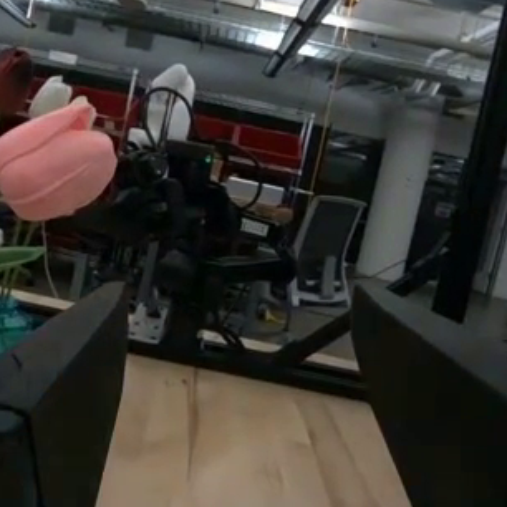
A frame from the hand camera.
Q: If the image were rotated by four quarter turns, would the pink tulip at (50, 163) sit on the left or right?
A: left
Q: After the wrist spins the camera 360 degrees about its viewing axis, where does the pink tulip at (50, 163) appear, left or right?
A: left
